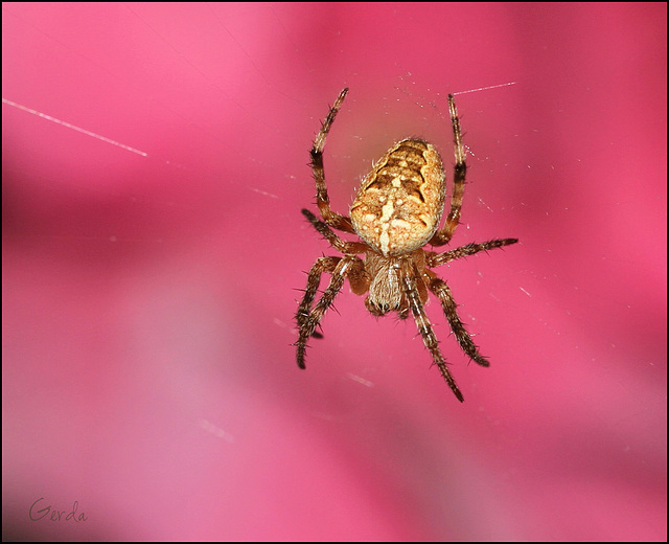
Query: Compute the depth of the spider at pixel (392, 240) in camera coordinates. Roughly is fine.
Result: 6cm
